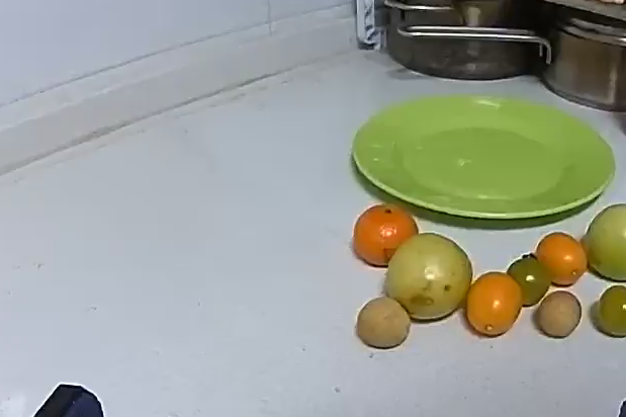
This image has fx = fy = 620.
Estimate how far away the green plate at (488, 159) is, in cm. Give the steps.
Real size: about 21.9 cm
Opposite edges: (353, 148), (614, 167)
Size in the image = sqrt((614 - 353)^2 + (167 - 148)^2) = 262 px
Depth = focal length * real size / size in the image = 620 * 21.9 / 262 = 51.8 cm
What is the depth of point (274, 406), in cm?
31.3
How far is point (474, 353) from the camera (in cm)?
34.1
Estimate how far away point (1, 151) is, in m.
0.543
